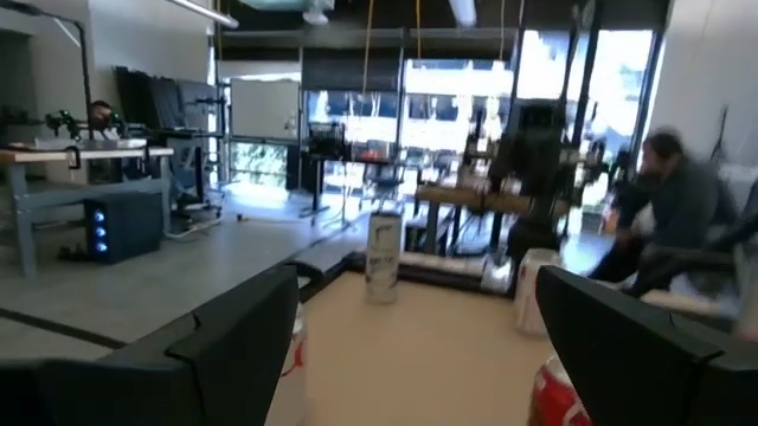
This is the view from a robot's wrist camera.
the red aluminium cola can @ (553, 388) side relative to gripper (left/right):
right
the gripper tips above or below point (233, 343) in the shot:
above
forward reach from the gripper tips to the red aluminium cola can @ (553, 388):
13.1 cm
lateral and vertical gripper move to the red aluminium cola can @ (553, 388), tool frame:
11.9 cm to the right; 16.6 cm down
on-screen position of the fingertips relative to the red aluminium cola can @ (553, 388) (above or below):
above
